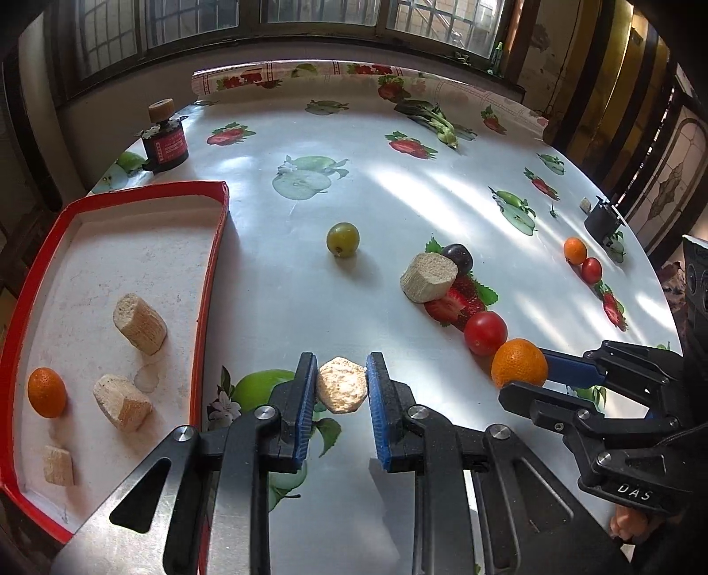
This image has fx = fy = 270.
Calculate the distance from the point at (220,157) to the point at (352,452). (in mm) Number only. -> 349
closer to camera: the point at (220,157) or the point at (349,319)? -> point at (349,319)
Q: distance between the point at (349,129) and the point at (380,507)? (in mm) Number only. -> 449
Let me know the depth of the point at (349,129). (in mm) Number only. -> 369
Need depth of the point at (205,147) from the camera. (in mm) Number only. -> 313
